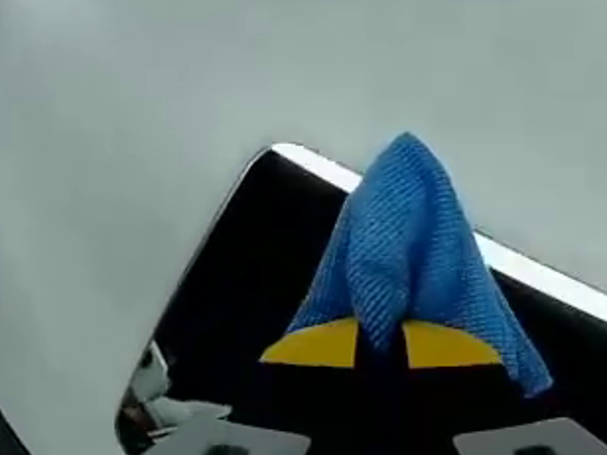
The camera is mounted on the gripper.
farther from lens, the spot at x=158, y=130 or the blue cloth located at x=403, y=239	the spot at x=158, y=130
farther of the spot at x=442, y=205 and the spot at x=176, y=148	the spot at x=176, y=148
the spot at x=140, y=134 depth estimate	18.5cm
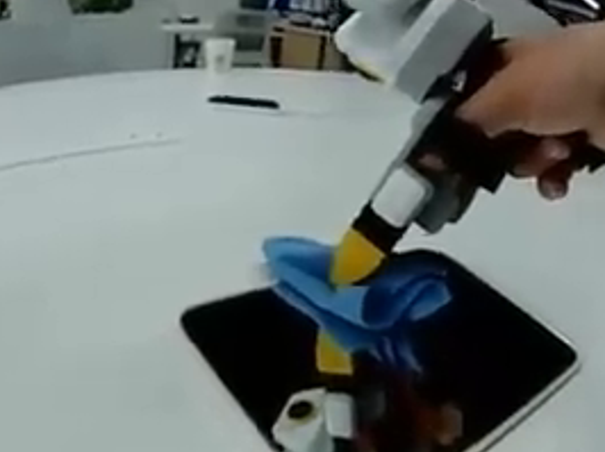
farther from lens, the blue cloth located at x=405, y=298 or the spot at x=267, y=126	the spot at x=267, y=126
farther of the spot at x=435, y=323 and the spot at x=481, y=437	the spot at x=435, y=323
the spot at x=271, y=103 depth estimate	89.6cm
